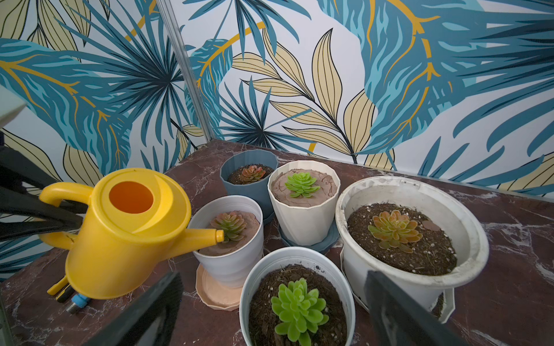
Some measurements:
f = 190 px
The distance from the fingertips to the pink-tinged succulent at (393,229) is 0.249 metres.
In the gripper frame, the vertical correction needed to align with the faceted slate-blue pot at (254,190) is 0.125 metres down.
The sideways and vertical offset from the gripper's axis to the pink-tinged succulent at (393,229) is 0.169 metres right and 0.105 metres down.
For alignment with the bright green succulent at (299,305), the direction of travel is right.
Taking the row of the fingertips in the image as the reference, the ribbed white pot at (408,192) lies above it.
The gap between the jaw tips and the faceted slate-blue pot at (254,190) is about 0.307 metres.
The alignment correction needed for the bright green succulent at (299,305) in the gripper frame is 0.028 metres right and 0.132 metres down.
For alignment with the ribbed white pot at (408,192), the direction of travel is right.
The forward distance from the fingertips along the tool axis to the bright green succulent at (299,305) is 0.067 metres.
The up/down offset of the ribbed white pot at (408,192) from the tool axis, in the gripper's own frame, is 0.083 metres down.
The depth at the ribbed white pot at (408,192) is 0.314 metres.
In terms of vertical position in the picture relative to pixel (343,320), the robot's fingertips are further up.
